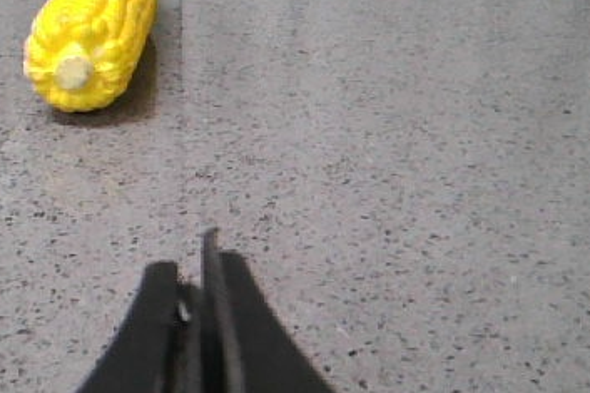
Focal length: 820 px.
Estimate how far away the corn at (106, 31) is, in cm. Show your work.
Actual size ≈ 4.6 cm
Opposite edges: (44, 5), (142, 47)
Size in pixels = √((142 − 44)² + (47 − 5)²) = 107 px
Depth = focal length × actual size / size in pixels = 820 × 4.6 / 107 = 35.3 cm
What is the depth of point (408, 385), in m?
0.217
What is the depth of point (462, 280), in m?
0.256
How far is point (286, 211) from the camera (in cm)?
29.1
